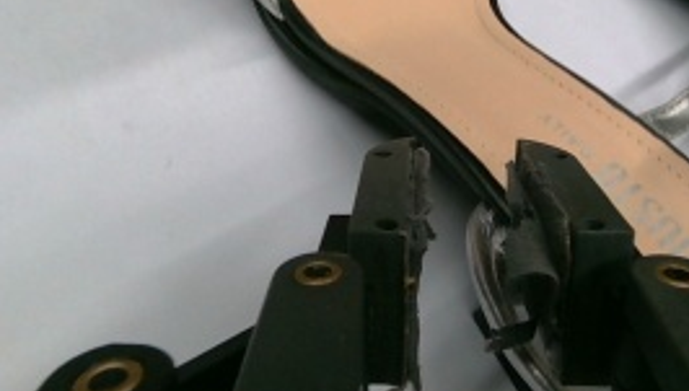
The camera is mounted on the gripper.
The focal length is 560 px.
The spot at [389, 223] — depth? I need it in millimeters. 81 mm
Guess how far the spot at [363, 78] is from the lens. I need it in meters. 0.157 m
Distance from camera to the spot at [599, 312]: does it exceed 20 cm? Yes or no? No
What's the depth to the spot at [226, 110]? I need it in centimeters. 16.4 cm
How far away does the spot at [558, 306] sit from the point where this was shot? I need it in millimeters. 78 mm
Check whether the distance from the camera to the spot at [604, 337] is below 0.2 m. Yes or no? Yes
